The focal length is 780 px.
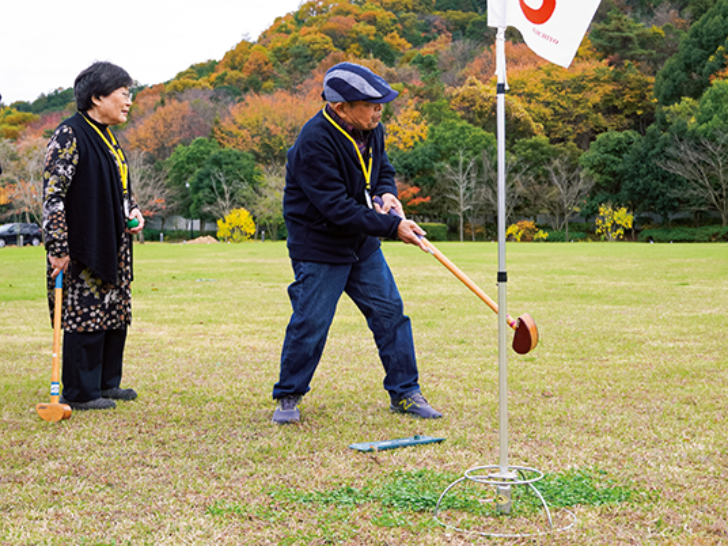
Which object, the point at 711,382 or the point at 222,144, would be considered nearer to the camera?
the point at 711,382

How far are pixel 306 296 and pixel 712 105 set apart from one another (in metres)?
45.9

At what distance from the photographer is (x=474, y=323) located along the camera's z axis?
8936 mm

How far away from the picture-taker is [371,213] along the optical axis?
4.27m

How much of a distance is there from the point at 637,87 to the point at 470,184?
52.8 ft

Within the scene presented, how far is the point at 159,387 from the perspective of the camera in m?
5.51

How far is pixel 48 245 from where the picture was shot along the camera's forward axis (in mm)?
4780

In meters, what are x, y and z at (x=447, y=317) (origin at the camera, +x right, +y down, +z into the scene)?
(1.02, 0.53, 9.57)

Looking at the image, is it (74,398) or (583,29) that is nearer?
(583,29)

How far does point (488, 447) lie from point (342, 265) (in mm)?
1356

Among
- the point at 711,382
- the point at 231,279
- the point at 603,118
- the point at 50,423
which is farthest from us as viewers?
the point at 603,118

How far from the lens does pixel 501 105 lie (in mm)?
3000

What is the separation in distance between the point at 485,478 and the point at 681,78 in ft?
181

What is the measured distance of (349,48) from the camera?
7381 cm

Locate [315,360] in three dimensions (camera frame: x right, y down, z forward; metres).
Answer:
(-0.28, 0.51, 4.58)

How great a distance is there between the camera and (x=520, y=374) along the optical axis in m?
5.83

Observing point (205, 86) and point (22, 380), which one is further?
point (205, 86)

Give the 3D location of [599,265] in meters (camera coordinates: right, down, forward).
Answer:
(5.85, -0.19, 19.55)

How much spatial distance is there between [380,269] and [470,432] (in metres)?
1.13

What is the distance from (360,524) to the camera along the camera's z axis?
2.84 m

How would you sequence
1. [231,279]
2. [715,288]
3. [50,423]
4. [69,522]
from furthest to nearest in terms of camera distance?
[231,279]
[715,288]
[50,423]
[69,522]

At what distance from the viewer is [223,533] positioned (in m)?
2.78

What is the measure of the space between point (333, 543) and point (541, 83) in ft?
180
